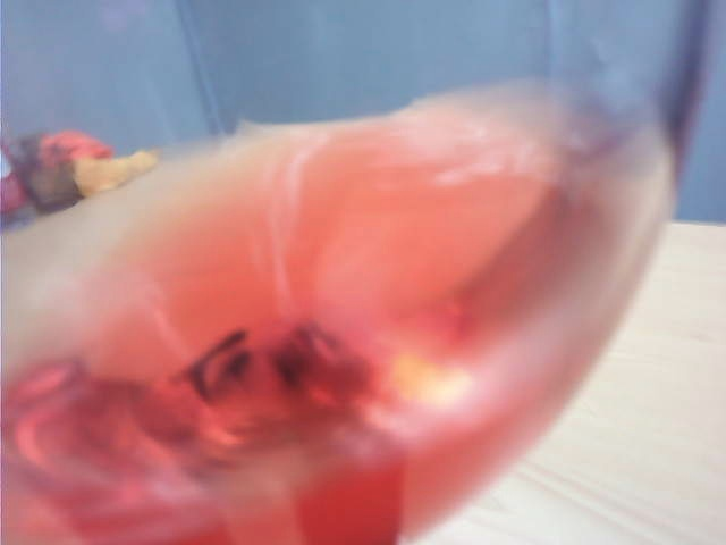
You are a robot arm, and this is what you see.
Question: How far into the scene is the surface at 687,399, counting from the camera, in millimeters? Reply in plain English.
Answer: In camera coordinates, the surface at 687,399 has a depth of 323mm.

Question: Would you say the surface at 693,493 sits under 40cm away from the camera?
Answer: Yes.

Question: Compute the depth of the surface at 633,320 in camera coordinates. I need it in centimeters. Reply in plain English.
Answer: The distance from the camera to the surface at 633,320 is 40.4cm.

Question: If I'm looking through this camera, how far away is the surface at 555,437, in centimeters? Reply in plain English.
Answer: The surface at 555,437 lies at roughly 31.4cm from the camera.

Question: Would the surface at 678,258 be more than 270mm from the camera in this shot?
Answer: Yes.

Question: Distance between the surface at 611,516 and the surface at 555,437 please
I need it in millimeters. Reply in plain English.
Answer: From the surface at 611,516 to the surface at 555,437 it is 57mm.

